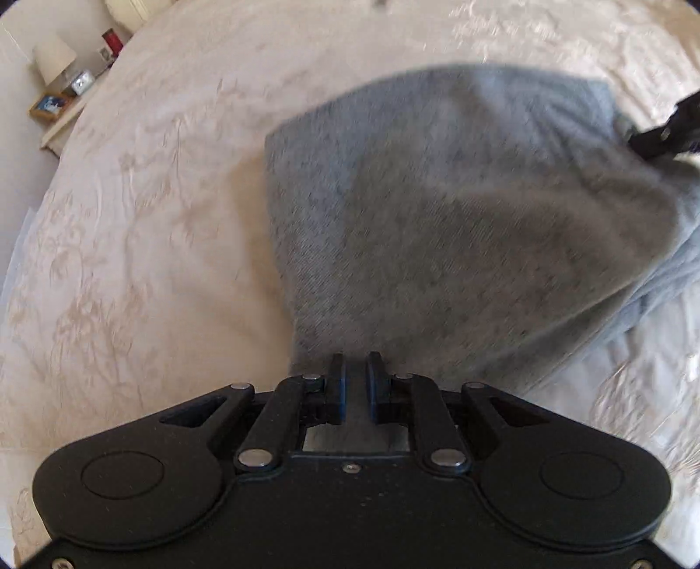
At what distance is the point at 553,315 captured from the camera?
124mm

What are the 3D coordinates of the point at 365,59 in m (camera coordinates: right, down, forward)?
(0.012, -0.220, 0.263)

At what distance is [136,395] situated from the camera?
0.541ft

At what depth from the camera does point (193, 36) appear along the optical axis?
1.601 ft

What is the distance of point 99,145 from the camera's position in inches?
12.83

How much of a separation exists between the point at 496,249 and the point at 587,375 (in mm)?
82

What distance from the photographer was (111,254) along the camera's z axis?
0.720 feet

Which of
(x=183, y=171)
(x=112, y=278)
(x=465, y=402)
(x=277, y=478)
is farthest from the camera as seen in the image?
(x=183, y=171)

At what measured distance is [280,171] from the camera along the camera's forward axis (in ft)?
0.607

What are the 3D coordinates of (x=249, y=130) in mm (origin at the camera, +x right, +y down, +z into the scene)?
(-88, -131, 244)

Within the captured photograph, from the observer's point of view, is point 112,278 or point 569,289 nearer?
point 569,289

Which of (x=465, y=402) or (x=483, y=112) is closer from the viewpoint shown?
(x=465, y=402)

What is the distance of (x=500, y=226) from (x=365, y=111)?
10.2 cm

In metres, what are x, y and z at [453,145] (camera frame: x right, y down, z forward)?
(0.053, -0.074, 0.156)

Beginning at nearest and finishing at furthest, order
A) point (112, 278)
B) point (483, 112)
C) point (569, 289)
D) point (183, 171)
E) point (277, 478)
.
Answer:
point (277, 478) → point (569, 289) → point (483, 112) → point (112, 278) → point (183, 171)

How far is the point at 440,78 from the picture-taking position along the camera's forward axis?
162mm

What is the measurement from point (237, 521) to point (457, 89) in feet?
0.688

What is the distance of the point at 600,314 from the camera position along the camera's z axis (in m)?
0.121

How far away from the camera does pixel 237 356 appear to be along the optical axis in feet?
0.535

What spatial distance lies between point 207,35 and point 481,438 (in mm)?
730

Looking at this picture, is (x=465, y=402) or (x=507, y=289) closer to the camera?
(x=465, y=402)

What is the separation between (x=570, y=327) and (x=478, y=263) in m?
0.053

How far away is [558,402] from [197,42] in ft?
2.429
